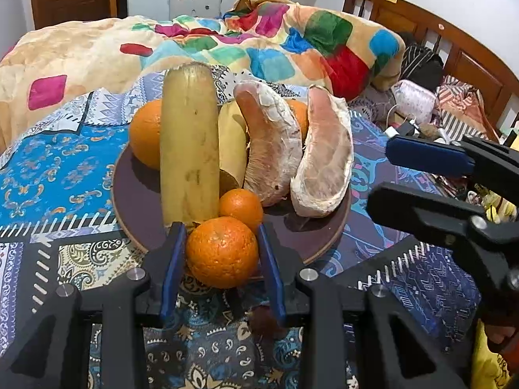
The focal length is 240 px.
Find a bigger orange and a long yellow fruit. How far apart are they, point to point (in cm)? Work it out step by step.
Bigger orange: pixel (145, 138), depth ≈ 17.2 cm
Long yellow fruit: pixel (189, 146), depth ≈ 13.3 cm
Gap across the image ≈ 4.0 cm
Depth gap = 17.2 - 13.3 = 3.9 cm
Total distance = sqrt(gap across the image^2 + depth gap^2) = sqrt(4.0^2 + 3.9^2) = 5.6 cm
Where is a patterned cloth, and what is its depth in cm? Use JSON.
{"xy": [37, 165], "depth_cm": 20.0}
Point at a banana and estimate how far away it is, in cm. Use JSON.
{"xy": [232, 149], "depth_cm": 17.9}
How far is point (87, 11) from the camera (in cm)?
172.2
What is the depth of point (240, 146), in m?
0.187
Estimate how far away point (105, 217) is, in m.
0.169
